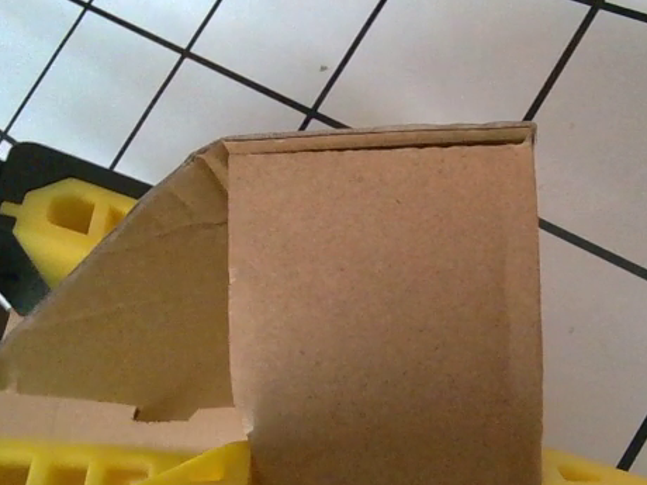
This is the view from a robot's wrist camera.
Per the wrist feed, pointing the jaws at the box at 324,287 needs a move up.
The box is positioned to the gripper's left.
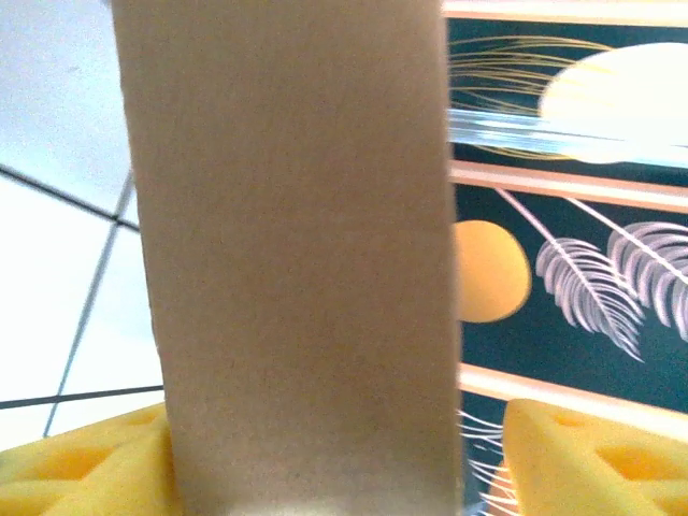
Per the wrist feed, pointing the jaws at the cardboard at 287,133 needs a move up.
